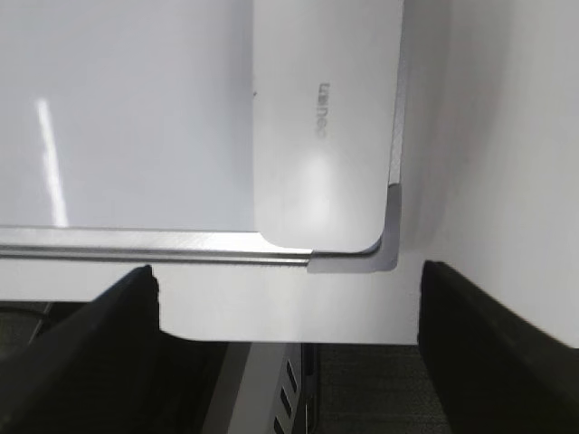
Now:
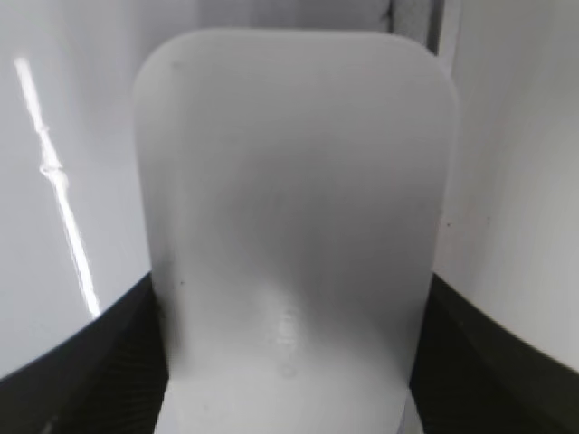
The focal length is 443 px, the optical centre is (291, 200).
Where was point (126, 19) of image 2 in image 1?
out of view
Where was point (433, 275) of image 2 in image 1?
on the gripper
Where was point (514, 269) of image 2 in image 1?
out of view
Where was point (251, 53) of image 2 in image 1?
out of view
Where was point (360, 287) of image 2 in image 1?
out of view
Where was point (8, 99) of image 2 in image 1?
out of view
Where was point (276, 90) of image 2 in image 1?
out of view
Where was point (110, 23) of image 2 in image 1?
out of view
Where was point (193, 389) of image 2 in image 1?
out of view
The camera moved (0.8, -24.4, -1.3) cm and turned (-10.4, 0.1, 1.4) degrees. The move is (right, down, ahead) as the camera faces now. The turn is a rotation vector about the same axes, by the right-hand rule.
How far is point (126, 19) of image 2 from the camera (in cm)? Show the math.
In image 1: out of view, so can't triangulate
Depth by eye ~ 12.6 cm
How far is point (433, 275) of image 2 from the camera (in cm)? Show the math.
In image 1: it moves with the camera, so can't triangulate
Depth by eye ~ 11.0 cm
